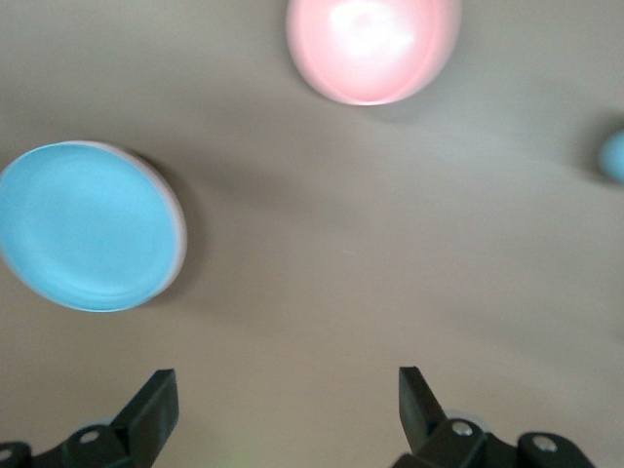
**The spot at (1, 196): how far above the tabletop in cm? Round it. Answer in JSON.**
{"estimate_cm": 4}

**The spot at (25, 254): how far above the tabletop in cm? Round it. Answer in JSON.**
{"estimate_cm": 3}

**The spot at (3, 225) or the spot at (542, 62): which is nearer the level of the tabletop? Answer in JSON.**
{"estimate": "spot at (542, 62)"}

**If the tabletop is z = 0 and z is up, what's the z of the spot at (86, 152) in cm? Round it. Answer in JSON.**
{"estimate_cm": 2}

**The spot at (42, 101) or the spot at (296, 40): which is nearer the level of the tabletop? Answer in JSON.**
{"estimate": "spot at (42, 101)"}

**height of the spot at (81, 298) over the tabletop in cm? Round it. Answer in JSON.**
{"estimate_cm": 3}

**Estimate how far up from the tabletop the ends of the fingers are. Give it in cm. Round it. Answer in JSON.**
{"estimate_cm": 29}

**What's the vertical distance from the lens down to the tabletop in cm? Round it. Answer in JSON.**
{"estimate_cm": 43}

